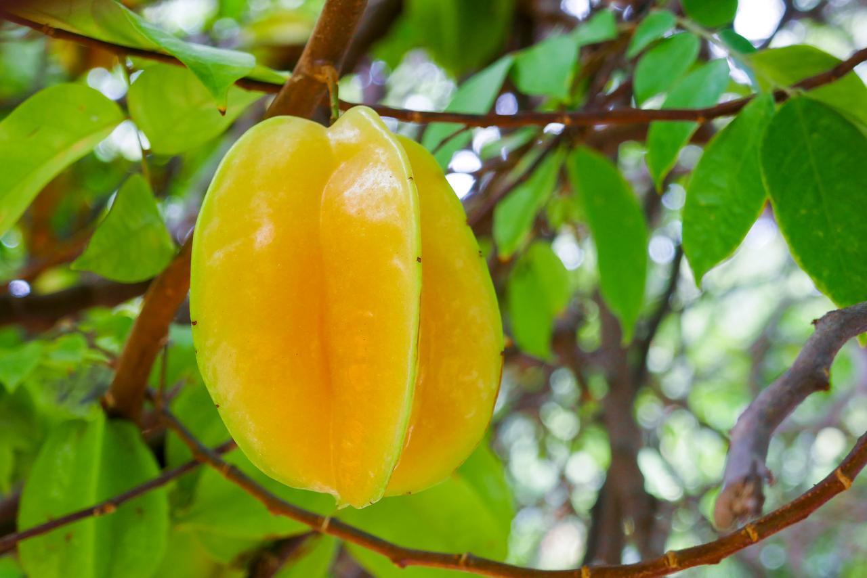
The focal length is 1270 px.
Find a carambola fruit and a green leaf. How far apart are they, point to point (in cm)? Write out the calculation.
Carambola fruit: pixel (343, 308), depth ≈ 31.1 cm
Green leaf: pixel (613, 232), depth ≈ 49.3 cm
Difference in the image plane ≈ 9.6 cm
Depth difference = 49.3 - 31.1 = 18.2 cm
Straight-line distance = √(difference in the image plane² + depth difference²) = √(9.6² + 18.2²) = 20.6 cm
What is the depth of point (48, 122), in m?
0.37
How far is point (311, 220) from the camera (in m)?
0.32
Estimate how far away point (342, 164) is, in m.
0.33
